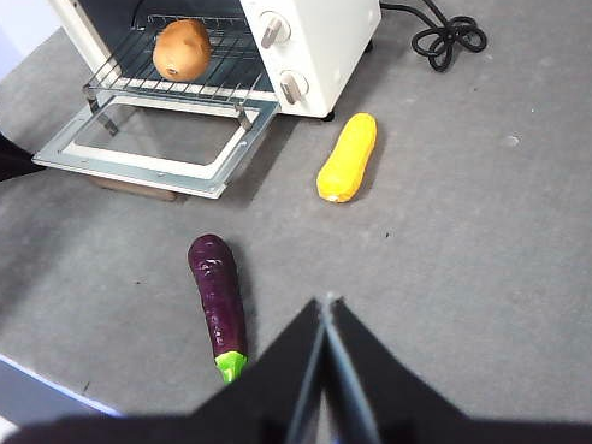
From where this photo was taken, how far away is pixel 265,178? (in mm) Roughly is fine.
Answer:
660 millimeters
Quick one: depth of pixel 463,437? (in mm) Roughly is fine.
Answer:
55 millimeters
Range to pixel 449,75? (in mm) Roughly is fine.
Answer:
689 millimeters
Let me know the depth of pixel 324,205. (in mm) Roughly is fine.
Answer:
610 millimeters
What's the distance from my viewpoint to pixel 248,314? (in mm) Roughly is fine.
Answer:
549 millimeters
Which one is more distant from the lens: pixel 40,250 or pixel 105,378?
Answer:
pixel 40,250
